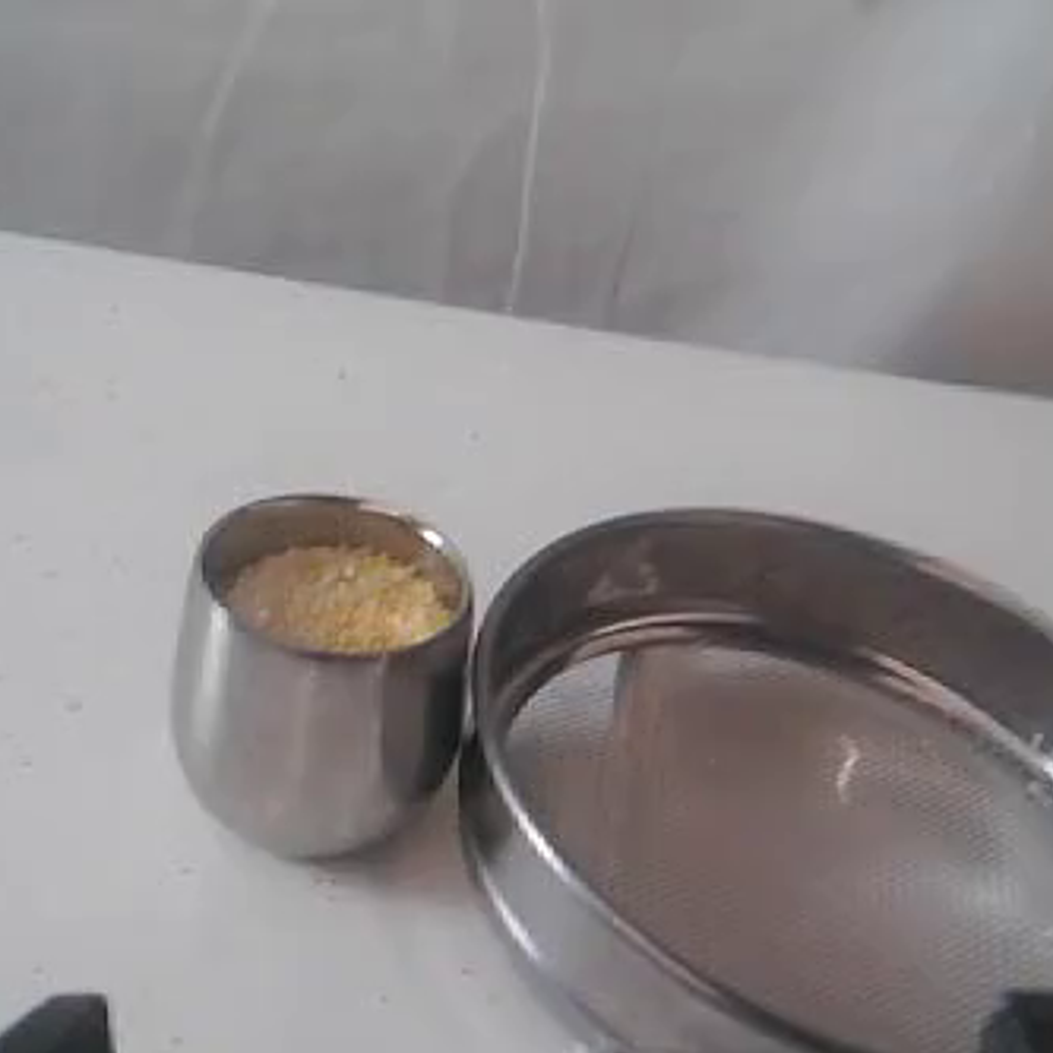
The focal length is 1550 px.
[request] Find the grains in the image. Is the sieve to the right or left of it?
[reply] Right
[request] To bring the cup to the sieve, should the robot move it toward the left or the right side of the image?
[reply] Right
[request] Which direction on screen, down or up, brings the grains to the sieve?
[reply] Down
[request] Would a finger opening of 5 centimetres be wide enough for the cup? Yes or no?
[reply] No
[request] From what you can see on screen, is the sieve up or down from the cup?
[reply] Down
